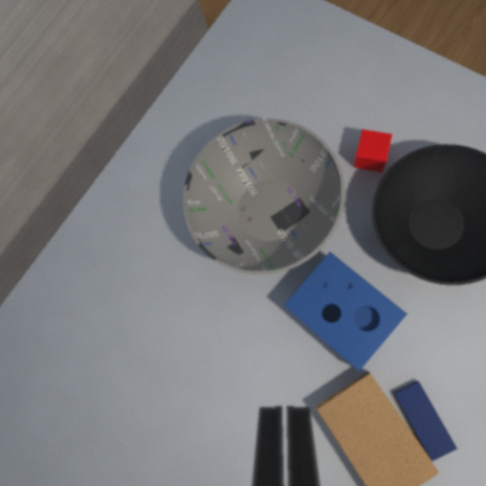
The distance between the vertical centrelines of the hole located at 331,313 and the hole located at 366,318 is 34 millimetres.
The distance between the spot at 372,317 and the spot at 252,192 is 195 millimetres.
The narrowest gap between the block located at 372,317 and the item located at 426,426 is 42 millimetres.
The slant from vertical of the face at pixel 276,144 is 38 degrees.
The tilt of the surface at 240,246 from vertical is 48 degrees.
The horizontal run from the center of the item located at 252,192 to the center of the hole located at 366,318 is 160 millimetres.
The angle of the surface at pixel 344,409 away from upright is 90 degrees.
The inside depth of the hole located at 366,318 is 12 millimetres.
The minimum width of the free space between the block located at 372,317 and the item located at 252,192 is 13 millimetres.
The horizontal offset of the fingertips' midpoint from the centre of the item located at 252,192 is 175 millimetres.
